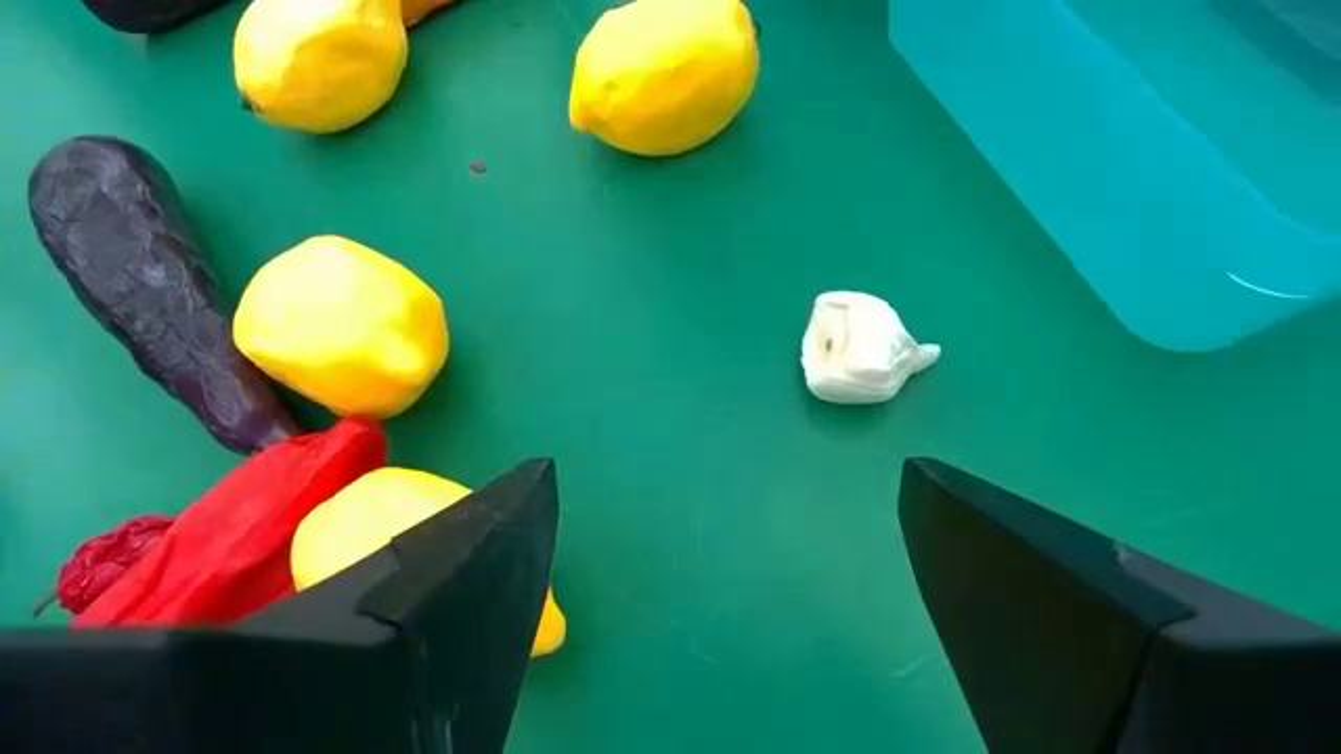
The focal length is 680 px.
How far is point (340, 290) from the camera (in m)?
0.20
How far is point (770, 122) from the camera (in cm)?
27.3
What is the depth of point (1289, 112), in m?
0.25
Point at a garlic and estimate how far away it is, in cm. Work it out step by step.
Position in the image: (860, 348)
Endpoints: (801, 347), (939, 347)
Apparent span = 939 - 801 = 138 px
True span ≈ 4.5 cm
Distance = focal length × true span / apparent span = 680 × 4.5 / 138 = 22.2 cm
